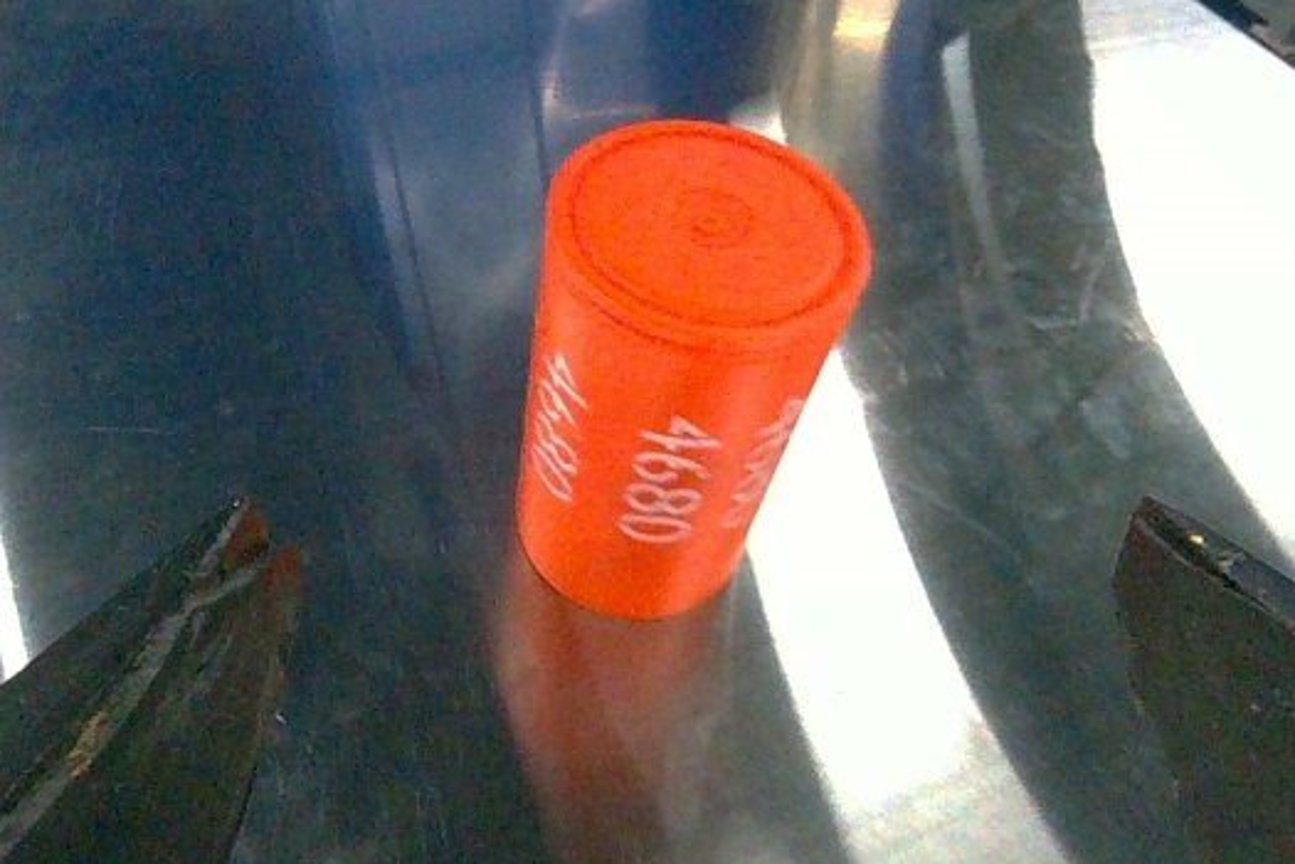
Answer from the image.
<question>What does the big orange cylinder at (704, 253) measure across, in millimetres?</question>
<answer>Close to 42 millimetres.</answer>
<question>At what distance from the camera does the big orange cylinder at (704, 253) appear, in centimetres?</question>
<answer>14.5 centimetres.</answer>
